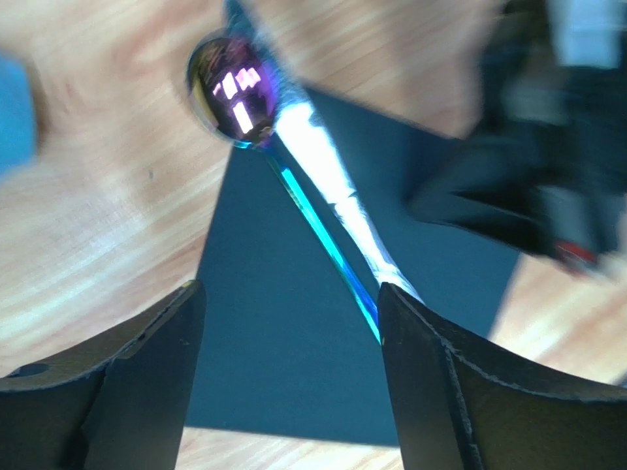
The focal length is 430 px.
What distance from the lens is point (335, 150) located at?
0.226 m

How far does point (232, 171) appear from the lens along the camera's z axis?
0.698 ft

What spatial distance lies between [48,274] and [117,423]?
0.510 feet

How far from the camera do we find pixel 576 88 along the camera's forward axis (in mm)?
119

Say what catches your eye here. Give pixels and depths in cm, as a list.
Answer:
- iridescent spoon (234,90): 17.8 cm

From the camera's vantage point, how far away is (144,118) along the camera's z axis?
0.640 ft

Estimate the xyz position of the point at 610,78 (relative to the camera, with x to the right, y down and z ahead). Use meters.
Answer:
(0.084, -0.045, 0.124)

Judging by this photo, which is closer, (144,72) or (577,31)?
(577,31)

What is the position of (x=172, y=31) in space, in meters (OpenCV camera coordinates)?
(-0.064, -0.093, 0.190)

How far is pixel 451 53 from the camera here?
23.4 centimetres

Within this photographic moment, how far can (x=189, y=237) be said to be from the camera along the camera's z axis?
0.214 meters

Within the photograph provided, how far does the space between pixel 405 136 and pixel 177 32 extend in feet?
0.418

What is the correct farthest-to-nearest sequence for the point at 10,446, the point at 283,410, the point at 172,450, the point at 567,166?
the point at 283,410
the point at 567,166
the point at 172,450
the point at 10,446

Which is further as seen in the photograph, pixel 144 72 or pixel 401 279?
pixel 401 279

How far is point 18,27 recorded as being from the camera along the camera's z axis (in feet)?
0.565

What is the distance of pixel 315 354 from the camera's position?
251 millimetres

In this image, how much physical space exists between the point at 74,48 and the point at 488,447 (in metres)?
0.209

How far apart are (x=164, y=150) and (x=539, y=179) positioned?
160 mm
